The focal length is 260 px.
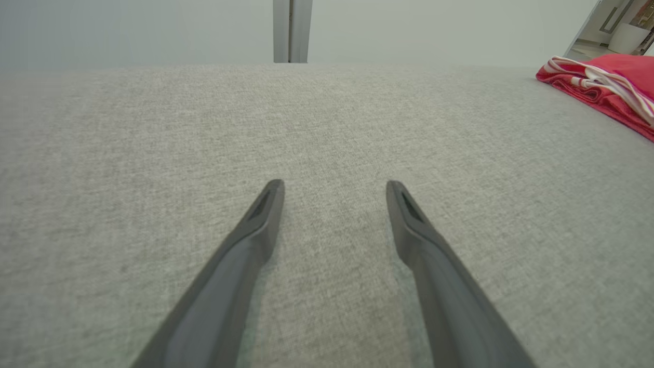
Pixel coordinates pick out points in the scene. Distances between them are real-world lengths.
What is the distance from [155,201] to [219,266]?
5.8 centimetres

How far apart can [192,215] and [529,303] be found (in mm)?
133

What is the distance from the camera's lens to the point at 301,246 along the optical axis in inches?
3.81

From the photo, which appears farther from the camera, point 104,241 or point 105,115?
point 105,115

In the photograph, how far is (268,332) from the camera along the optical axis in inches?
3.00

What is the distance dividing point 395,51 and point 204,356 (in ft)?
2.354

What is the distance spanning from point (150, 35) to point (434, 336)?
22.97 inches

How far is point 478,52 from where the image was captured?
0.728m

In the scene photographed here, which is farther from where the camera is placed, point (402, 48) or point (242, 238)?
point (402, 48)

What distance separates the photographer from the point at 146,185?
10.7 cm

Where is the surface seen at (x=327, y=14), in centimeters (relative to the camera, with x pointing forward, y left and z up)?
(51.6, -0.1, 35.7)

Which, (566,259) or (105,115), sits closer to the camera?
(566,259)

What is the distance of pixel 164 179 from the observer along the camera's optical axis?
0.363 ft

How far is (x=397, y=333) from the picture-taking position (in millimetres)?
81

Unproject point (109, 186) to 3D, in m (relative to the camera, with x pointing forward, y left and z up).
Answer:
(0.103, 0.091, -0.001)

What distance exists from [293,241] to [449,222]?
71 millimetres

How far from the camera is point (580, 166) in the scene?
0.556 feet

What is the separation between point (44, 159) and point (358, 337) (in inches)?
6.08

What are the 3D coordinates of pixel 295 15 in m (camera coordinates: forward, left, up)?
(0.498, 0.065, 0.343)

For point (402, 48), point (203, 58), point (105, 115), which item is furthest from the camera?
point (402, 48)

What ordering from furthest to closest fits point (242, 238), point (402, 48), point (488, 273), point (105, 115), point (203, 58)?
point (402, 48), point (203, 58), point (105, 115), point (488, 273), point (242, 238)

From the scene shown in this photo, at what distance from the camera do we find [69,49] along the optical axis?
0.396m

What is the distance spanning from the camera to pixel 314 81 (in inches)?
8.21
